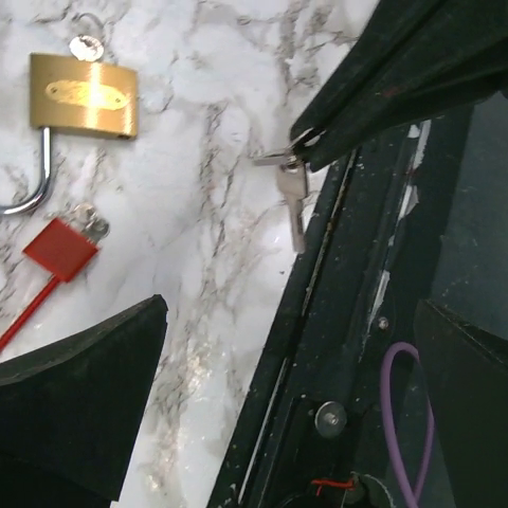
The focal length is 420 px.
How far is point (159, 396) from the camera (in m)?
0.302
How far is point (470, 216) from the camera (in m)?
0.463
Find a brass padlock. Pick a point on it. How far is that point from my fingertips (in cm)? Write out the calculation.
Where the fingertips would meet: at (289, 311), depth ≈ 14.9 cm
Brass padlock: at (77, 97), depth ≈ 28.0 cm
Forward = object depth - fingertip depth = 28.0 - 14.9 = 13.1 cm
Right of the fingertips ≈ -15.1 cm
Down from the fingertips ≈ -12.9 cm
Distance = √(forward² + right² + down²) = √(13.1² + (-15.1)² + (-12.9)²) = 23.8 cm
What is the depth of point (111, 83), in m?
0.291
